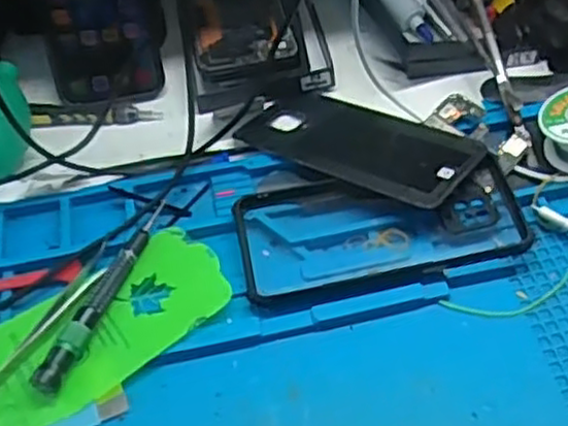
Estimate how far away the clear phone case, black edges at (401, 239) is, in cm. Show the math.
Edge pixels: (242, 256), (519, 204)
Real size ~ 17.2 cm
Apparent size = sqrt((519 - 242)**2 + (256 - 204)**2) = 282 px
Focal length ~ 750 px
Depth = focal length * real size / apparent size = 750 * 17.2 / 282 = 45.7 cm
